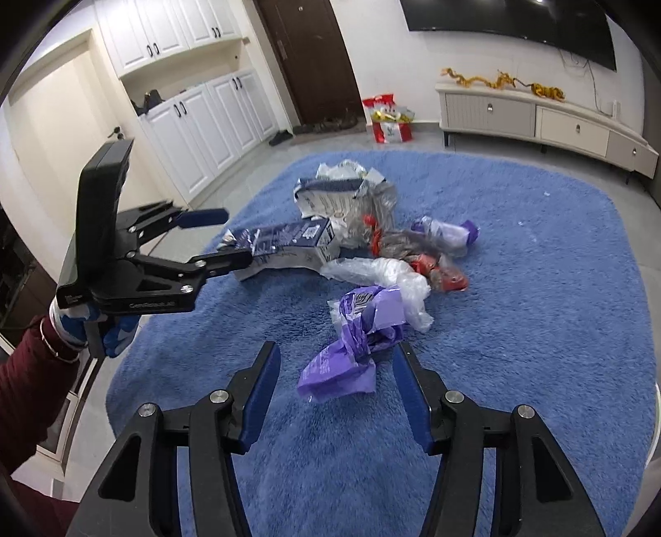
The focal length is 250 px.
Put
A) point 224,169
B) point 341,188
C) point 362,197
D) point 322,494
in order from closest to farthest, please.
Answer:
point 322,494 → point 362,197 → point 341,188 → point 224,169

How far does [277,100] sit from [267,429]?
2.934 meters

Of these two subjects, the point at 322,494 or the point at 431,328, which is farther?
the point at 431,328

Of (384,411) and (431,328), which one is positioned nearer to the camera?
(384,411)

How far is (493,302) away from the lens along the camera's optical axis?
176mm

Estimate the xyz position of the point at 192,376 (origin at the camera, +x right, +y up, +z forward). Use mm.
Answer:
(-142, -93, 211)

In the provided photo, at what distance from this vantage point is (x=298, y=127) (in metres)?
2.319

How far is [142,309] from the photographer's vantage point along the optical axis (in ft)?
0.448

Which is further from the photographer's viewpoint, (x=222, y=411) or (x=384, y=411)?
(x=384, y=411)

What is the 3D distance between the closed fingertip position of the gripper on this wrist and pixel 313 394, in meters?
0.039

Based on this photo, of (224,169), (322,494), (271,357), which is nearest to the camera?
(271,357)

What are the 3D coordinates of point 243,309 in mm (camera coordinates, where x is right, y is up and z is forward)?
(-95, -28, 249)

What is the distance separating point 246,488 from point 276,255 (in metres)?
0.210

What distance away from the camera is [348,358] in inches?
5.87

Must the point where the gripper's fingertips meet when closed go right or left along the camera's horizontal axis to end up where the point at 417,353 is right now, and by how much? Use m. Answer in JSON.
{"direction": "right", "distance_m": 0.057}

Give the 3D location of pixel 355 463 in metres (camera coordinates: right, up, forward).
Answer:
(0.013, -0.116, 0.133)

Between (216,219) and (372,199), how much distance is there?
0.510ft

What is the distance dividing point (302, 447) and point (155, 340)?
0.237 metres

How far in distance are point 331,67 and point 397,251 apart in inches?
105.49

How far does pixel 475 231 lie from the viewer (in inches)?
8.08

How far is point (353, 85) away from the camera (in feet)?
6.404

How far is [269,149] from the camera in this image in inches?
90.86

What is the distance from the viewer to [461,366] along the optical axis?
0.507 ft

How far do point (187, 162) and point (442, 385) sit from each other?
217.6 cm

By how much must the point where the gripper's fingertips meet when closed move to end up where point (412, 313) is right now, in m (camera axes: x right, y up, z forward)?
(0.049, 0.016, 0.033)

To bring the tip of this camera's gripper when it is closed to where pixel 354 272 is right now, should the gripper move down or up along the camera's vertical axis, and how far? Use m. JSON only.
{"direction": "up", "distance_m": 0.044}

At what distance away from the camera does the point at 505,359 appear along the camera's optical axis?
146 millimetres
